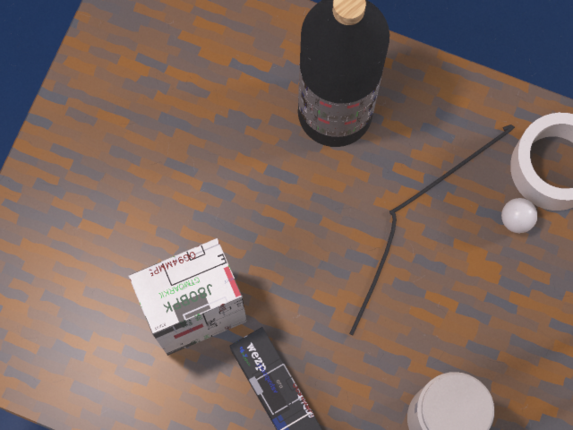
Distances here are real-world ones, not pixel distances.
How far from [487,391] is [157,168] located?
46.1 cm

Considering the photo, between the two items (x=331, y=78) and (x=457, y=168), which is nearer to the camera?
(x=331, y=78)

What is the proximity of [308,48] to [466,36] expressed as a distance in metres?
1.055

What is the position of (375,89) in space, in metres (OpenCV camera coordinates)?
(0.093, -0.132, 1.287)

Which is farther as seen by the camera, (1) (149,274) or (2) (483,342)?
(2) (483,342)

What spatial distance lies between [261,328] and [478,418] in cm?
25.8

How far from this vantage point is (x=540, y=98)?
1.442 m

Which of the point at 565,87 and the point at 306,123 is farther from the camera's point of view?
the point at 565,87

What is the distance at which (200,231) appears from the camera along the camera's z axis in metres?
1.402

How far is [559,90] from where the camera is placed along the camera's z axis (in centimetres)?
217.5

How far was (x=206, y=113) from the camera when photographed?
1.436 m

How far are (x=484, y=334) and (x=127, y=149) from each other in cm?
46.1

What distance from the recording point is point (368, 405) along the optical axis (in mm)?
1356

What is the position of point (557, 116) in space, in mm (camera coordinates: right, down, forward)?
(306, -112, 1386)

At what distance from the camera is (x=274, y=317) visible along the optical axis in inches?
54.28

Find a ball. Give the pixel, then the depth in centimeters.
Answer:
(519, 215), 136.8 centimeters

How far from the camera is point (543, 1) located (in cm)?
221.6

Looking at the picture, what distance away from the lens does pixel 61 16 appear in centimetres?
220.5
